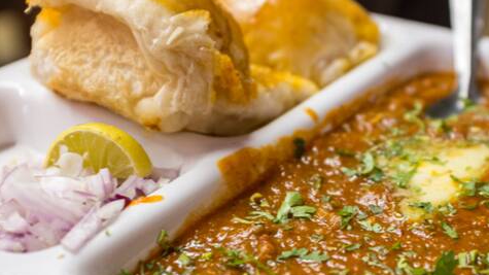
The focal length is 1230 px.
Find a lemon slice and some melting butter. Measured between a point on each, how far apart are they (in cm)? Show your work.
Lemon slice: pixel (103, 149), depth ≈ 39.3 cm
Melting butter: pixel (446, 174), depth ≈ 41.5 cm
Difference across the image ≈ 11.2 cm
Depth difference = 41.5 − 39.3 = 2.2 cm
Straight-line distance = √(difference across the image² + depth difference²) = √(11.2² + 2.2²) = 11.4 cm
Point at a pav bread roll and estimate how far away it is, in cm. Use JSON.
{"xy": [150, 48], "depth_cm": 39.4}
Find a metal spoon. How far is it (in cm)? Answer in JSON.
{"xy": [463, 29], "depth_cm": 49.2}
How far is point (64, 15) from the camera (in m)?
0.420
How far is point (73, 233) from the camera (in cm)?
36.3
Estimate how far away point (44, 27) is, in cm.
42.1
